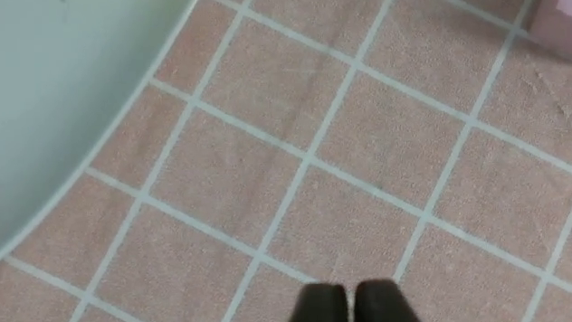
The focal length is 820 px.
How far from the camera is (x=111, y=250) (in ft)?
1.012

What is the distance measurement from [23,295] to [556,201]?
0.657 ft

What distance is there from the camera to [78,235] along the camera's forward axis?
310 mm

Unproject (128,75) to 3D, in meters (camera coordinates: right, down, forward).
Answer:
(-0.058, -0.032, 0.306)

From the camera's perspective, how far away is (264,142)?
12.27 inches

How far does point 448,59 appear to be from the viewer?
0.314m

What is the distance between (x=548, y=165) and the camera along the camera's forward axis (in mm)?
308

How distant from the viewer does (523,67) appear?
1.027ft

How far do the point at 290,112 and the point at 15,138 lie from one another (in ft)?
0.337

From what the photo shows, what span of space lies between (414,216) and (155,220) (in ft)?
0.318

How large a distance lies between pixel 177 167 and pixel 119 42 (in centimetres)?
5.2

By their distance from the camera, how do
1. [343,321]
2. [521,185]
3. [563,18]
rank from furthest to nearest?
1. [521,185]
2. [563,18]
3. [343,321]

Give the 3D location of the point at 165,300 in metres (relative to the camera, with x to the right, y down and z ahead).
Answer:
(-0.044, 0.051, 0.306)

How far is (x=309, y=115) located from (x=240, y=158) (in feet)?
0.102

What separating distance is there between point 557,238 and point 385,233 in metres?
0.064

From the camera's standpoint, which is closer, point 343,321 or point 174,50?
point 343,321

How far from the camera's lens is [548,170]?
308 millimetres

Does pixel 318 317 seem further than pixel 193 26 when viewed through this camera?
No

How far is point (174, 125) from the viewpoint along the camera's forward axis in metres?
0.313

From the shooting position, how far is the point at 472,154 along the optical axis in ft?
1.014

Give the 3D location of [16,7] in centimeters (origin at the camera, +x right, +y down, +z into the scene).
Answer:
(-10.2, -5.9, 31.5)

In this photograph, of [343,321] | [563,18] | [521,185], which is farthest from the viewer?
[521,185]

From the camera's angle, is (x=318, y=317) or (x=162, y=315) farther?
(x=162, y=315)
